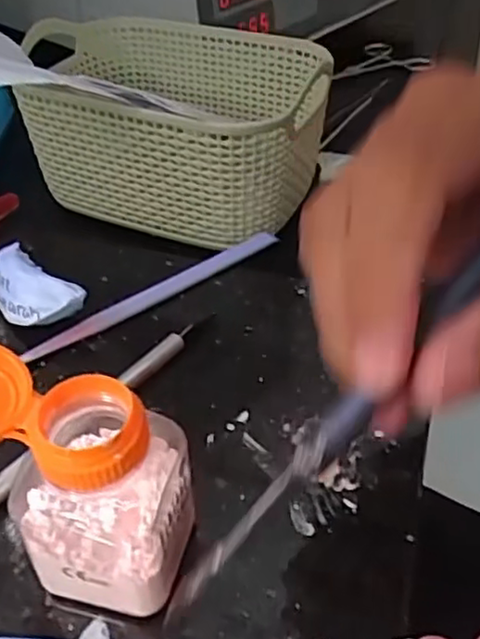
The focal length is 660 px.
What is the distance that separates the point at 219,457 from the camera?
241 mm

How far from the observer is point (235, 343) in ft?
0.929

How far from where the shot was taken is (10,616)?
0.654ft

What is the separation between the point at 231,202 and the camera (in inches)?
12.99

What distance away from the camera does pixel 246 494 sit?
229 millimetres

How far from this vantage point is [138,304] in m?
0.295

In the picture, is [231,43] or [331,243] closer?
[331,243]

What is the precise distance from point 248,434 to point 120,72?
0.294 m

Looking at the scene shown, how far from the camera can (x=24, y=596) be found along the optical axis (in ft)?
0.666

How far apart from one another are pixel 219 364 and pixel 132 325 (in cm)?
4.6

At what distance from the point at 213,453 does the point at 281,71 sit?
25.1 centimetres

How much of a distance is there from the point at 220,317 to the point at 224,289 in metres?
0.020

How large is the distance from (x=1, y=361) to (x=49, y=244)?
0.174m

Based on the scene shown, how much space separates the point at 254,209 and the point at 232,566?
184 mm

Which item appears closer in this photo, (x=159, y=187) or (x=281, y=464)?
(x=281, y=464)

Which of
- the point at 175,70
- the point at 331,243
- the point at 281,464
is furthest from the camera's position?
the point at 175,70

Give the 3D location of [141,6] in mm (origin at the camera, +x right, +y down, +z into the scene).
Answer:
(-74, -236, 484)

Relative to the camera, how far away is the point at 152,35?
413mm

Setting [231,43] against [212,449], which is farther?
[231,43]

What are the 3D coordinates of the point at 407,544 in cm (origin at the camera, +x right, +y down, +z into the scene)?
(5.4, 7.2, 21.3)

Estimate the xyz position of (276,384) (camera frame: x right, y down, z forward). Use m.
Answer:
(0.015, 0.026, 0.265)

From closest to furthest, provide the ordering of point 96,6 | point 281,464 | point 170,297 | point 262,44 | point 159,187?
point 281,464 → point 170,297 → point 159,187 → point 262,44 → point 96,6

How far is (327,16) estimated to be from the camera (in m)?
0.540
